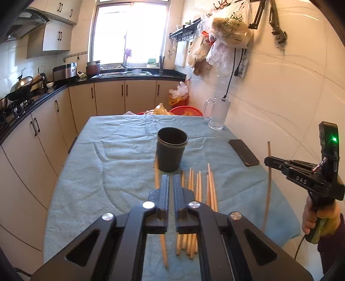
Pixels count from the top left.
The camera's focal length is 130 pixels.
Work out whether the point at (x=179, y=105) or the point at (x=201, y=226) is the more distant one. point at (x=179, y=105)
So how far away from us is the black utensil cup @ (x=171, y=149) in this picture, in meters? 0.315
The point at (x=108, y=114) — depth, in meters? 1.469
The point at (x=263, y=48) and the point at (x=248, y=211): which of them is farther from the lens? point at (x=263, y=48)
Which lies at a shorter distance from the camera: the point at (x=245, y=94) or the point at (x=197, y=47)? point at (x=245, y=94)
